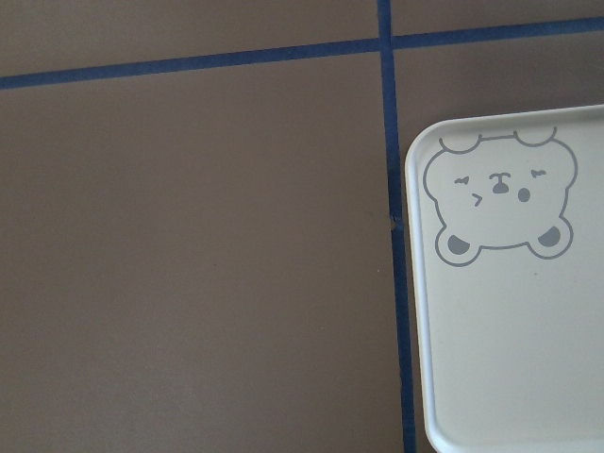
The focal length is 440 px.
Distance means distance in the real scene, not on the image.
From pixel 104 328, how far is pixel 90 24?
0.809 ft

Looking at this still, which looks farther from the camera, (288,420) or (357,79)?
(288,420)

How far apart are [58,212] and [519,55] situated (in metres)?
0.382

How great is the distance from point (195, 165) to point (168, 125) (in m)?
0.039

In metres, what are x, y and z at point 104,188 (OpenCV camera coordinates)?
(-0.161, -0.033, 0.357)

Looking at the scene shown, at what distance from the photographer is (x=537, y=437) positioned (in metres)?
0.345

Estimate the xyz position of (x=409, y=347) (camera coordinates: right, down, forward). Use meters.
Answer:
(0.085, 0.094, 0.348)

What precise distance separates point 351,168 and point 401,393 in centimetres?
18.4

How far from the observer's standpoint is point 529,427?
34.5cm

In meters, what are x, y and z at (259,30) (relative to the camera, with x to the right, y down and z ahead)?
(-0.033, -0.152, 0.337)

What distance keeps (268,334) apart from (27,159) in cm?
24.4

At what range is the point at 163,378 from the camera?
0.367 meters

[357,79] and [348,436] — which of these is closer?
[357,79]

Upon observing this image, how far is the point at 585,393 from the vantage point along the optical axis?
0.340 meters

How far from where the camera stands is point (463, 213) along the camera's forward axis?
1.100 feet

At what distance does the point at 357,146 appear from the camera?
0.339 m

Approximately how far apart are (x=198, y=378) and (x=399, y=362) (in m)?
0.165

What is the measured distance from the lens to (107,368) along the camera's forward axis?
0.370 m

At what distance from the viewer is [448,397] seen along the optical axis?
34.7 cm

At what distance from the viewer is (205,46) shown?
34.1cm
